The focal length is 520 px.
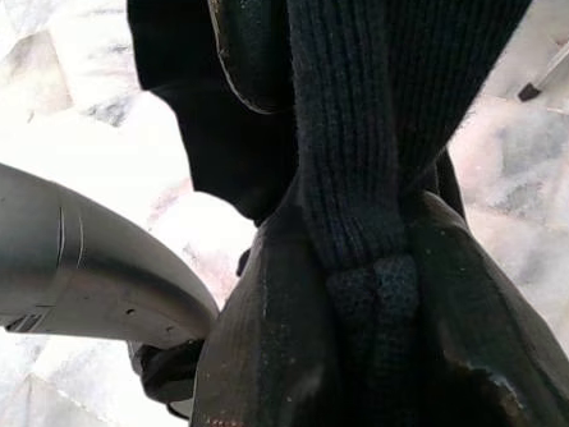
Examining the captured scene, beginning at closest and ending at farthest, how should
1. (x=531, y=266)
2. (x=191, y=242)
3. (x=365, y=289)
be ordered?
1. (x=365, y=289)
2. (x=531, y=266)
3. (x=191, y=242)

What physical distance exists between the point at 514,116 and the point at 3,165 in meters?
0.962

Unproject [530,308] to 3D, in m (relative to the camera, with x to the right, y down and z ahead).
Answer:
(0.030, 0.011, 0.061)

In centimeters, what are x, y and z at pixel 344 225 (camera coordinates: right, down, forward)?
(0.8, 0.2, 6.5)

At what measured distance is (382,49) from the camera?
64 millimetres

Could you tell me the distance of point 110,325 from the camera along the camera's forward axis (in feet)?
1.092

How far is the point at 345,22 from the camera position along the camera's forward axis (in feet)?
0.206

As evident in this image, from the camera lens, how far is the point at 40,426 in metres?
0.876

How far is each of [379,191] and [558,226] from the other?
92.9cm

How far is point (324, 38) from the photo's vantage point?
0.207ft

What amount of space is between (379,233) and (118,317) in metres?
0.299

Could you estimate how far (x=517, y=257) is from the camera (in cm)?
85.8

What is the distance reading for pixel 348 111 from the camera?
0.064 meters

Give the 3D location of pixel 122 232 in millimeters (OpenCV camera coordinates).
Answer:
(-103, 12, 332)

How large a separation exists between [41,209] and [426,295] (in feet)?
0.856

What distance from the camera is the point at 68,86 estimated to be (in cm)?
132.8

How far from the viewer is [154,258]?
35.4 cm

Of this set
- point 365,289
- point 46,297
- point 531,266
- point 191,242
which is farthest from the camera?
point 191,242

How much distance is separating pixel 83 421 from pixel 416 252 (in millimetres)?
943

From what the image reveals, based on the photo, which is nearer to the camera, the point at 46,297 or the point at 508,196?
the point at 46,297

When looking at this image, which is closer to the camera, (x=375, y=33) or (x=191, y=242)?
(x=375, y=33)

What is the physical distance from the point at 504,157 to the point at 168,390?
2.600 ft

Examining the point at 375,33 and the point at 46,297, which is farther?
the point at 46,297
